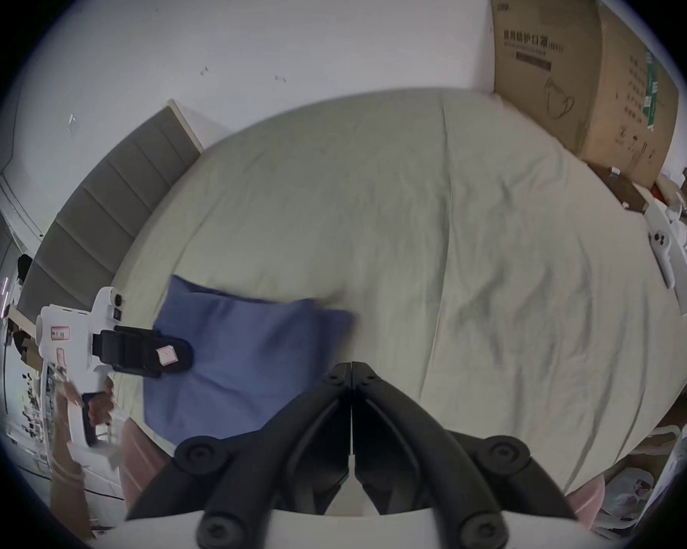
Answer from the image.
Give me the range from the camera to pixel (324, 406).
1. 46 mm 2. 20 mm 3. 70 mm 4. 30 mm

3. 70 mm

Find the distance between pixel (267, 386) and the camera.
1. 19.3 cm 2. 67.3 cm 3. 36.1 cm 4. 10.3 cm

1. 19.3 cm

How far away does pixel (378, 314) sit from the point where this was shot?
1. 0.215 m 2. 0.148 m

1. 0.215 m

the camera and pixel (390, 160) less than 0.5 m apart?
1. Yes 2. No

1. Yes

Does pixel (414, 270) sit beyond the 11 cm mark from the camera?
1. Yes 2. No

1. Yes

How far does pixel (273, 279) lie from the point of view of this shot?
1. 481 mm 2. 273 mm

2. 273 mm

